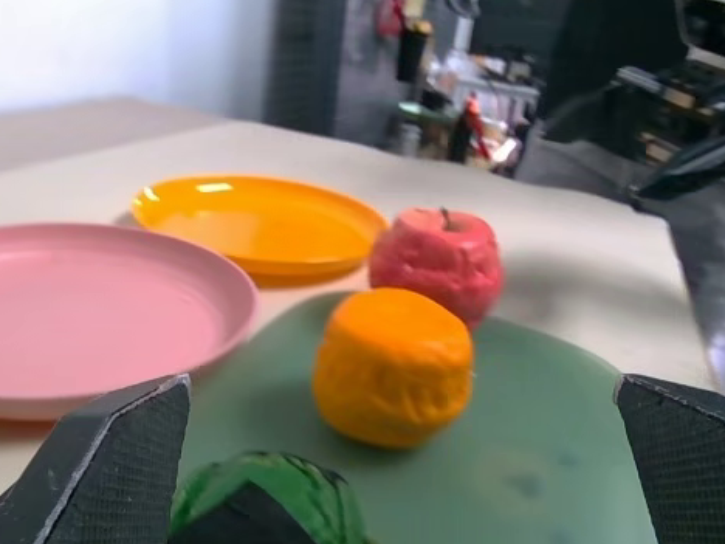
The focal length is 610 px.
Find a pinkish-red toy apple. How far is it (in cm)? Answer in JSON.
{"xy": [439, 254], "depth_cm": 33.1}
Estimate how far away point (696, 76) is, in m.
0.34
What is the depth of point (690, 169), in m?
0.35
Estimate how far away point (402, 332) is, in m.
0.25
